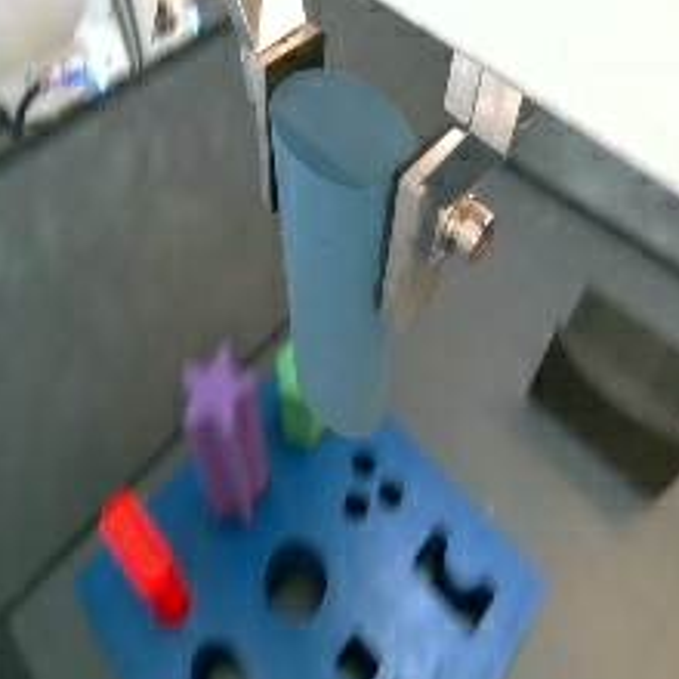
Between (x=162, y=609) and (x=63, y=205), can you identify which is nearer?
(x=162, y=609)

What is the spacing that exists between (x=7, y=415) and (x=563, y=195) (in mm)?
604

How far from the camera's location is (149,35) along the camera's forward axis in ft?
1.823

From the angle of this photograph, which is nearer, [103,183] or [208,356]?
[103,183]

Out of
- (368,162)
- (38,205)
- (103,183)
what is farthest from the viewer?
(103,183)

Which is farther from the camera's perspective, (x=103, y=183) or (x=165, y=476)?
(x=165, y=476)

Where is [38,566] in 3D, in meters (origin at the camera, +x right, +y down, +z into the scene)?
(-0.235, 0.133, 0.362)

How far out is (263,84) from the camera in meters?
0.136

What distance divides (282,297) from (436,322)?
6.29 inches

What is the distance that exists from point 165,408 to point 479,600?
11.05 inches

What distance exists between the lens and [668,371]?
458mm

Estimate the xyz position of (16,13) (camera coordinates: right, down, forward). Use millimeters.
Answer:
(-516, -391, 735)

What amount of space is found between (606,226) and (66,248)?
0.571 m

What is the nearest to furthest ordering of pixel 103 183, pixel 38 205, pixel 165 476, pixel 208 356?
pixel 38 205 < pixel 103 183 < pixel 165 476 < pixel 208 356

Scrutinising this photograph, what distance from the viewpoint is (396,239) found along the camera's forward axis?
12.3 centimetres

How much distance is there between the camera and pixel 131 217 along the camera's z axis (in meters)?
0.399

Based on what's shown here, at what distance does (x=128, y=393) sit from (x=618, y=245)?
54.0 centimetres

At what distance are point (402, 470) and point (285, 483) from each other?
89 mm

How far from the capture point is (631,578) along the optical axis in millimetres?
388

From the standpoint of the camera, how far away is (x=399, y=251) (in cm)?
12.4

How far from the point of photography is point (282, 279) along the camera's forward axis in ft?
1.595

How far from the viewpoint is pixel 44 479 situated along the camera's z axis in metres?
0.363

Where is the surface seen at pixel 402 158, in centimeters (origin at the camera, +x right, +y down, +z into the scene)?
(1.6, -3.5, 12.5)
